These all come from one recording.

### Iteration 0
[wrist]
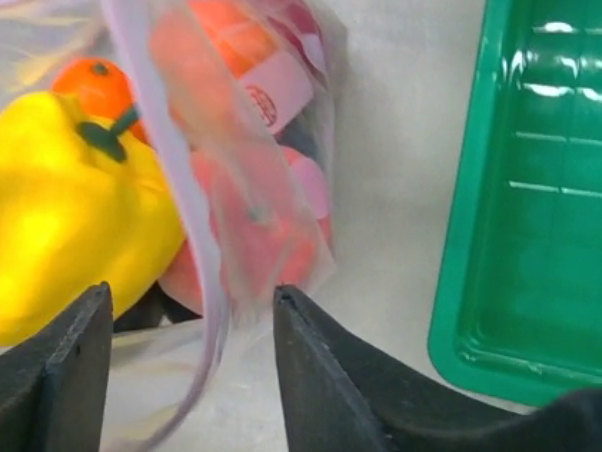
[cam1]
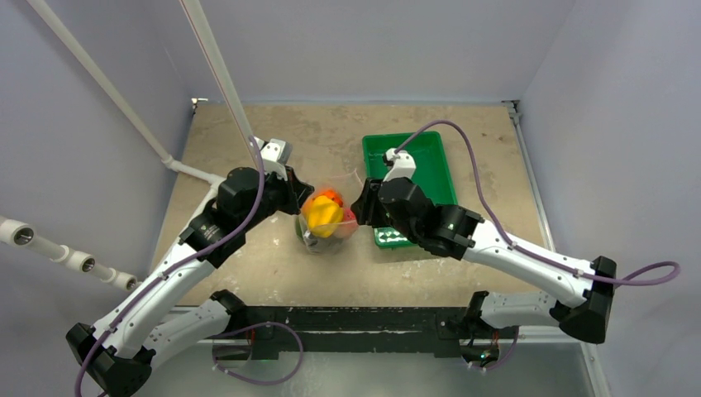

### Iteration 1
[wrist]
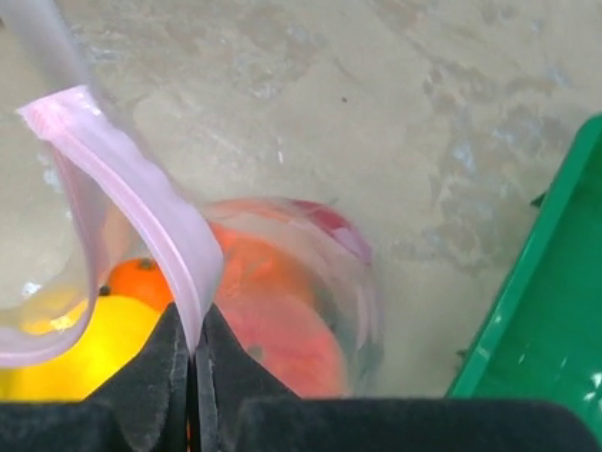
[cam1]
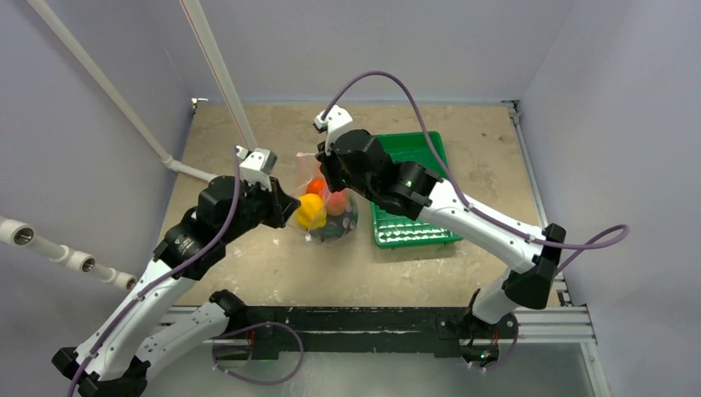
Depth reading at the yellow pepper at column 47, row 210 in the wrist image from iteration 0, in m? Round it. 0.18 m
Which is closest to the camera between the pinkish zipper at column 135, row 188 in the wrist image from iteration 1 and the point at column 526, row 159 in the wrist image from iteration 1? The pinkish zipper at column 135, row 188 in the wrist image from iteration 1
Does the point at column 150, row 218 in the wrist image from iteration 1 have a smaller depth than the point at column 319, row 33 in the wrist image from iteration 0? Yes
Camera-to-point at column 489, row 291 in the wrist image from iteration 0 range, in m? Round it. 0.35 m
